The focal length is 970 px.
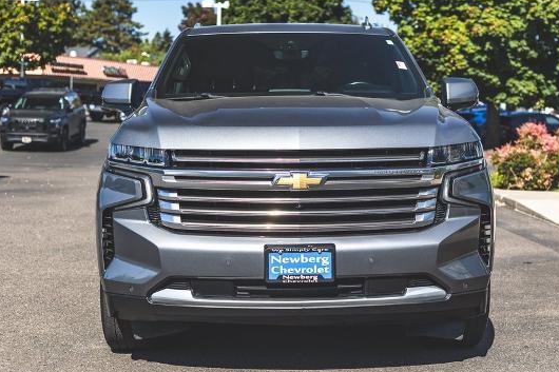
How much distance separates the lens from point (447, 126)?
207 inches

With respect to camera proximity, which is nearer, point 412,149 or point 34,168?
point 412,149

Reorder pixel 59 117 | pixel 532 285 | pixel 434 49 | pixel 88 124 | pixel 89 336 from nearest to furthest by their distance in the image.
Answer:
pixel 89 336, pixel 532 285, pixel 59 117, pixel 434 49, pixel 88 124

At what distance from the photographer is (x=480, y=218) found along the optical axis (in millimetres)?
5186

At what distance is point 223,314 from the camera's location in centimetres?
496

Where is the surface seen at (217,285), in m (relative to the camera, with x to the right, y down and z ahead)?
(-0.31, 0.51, 4.94)

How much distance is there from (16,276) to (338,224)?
4327mm

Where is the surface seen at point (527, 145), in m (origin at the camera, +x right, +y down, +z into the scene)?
(4.78, -0.77, 18.52)

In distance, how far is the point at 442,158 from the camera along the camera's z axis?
16.7 ft

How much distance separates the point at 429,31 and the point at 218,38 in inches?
1176

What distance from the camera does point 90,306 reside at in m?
7.16

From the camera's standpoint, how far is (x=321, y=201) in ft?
16.2

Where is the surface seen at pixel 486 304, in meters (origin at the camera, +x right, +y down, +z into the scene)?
(1.17, 0.66, 5.42)

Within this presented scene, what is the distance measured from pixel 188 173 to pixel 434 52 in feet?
102

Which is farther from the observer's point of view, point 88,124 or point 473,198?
point 88,124

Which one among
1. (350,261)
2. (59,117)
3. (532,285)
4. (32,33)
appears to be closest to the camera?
(350,261)

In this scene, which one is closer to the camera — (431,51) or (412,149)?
(412,149)

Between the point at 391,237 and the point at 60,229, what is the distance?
24.5 feet

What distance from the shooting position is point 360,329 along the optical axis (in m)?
6.34

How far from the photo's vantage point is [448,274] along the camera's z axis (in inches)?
197

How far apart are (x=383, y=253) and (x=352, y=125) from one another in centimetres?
68

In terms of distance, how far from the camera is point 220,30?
6975 millimetres

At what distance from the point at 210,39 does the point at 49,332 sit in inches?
90.2
